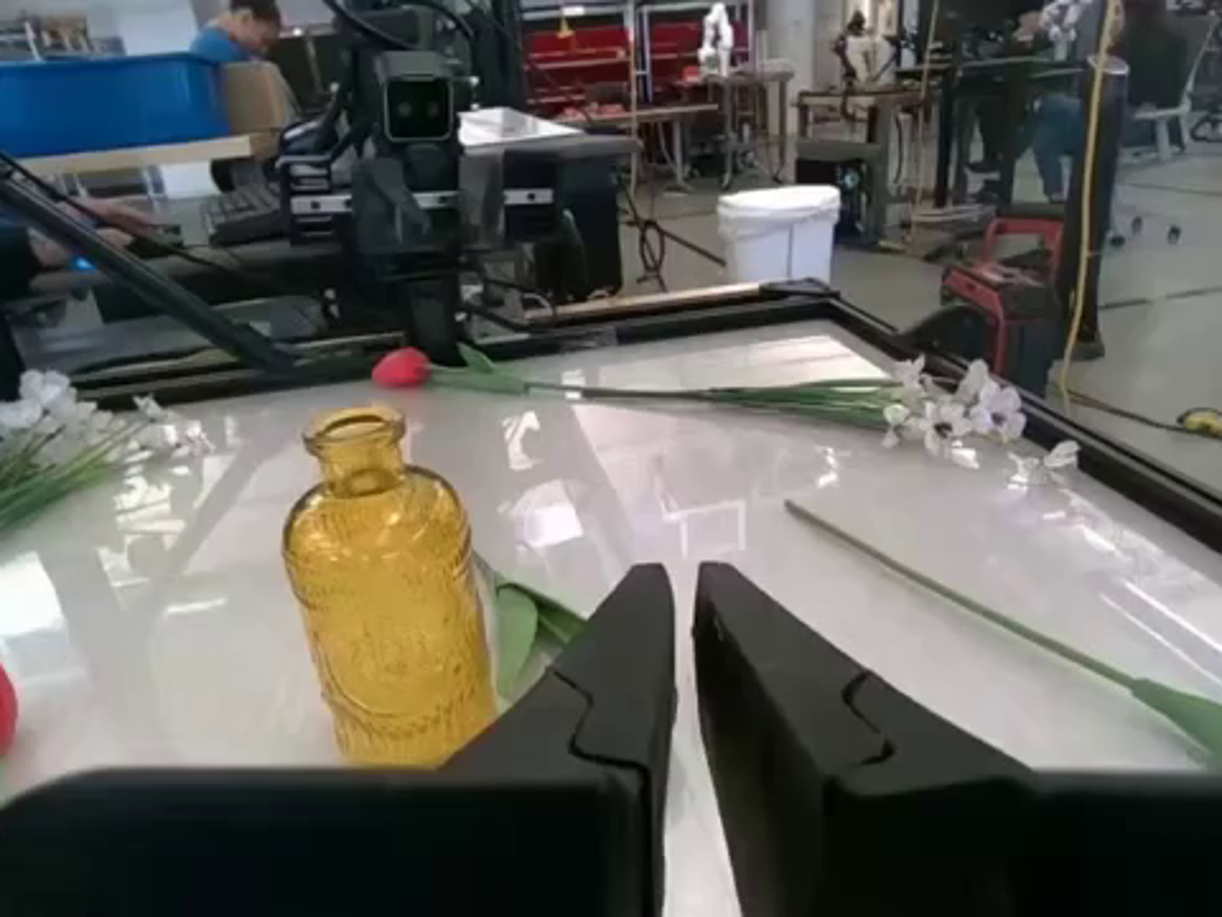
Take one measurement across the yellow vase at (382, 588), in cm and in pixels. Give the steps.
Real span ≈ 5.8 cm
Edges: (299, 601), (472, 575)
Apparent span = √((472 − 299)² + (601 − 575)²) = 175 px
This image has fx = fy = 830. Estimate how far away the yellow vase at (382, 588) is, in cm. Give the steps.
Distance from the camera = focal length × real span / apparent span = 830 × 5.8 / 175 = 27.5 cm
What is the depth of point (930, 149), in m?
4.330
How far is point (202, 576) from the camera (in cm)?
43.3
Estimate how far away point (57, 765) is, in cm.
31.2
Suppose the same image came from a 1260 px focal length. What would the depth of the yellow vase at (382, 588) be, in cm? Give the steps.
Distance from the camera = focal length × real span / apparent span = 1260 × 5.8 / 175 = 41.8 cm
